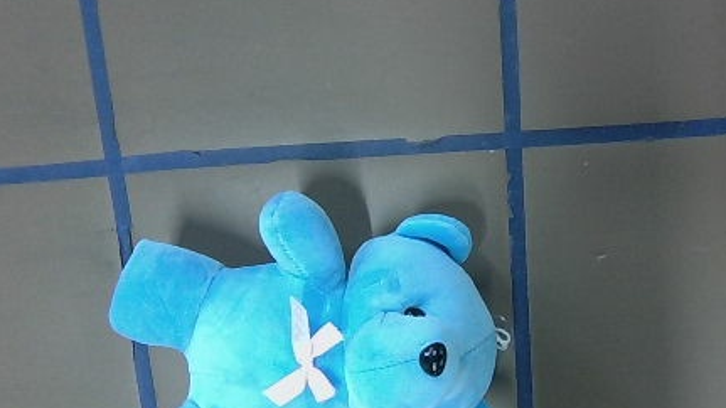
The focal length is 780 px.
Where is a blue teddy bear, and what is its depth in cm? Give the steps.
Pixel: (309, 356)
Edge pixels: (189, 370), (492, 324)
Size in pixels = sqrt((492 - 189)**2 + (370 - 324)**2) = 306 px
Actual size ~ 16.8 cm
Depth = focal length * actual size / size in pixels = 780 * 16.8 / 306 = 42.8 cm
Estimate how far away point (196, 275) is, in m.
0.429
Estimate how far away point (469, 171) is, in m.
0.465
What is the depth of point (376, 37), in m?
0.455
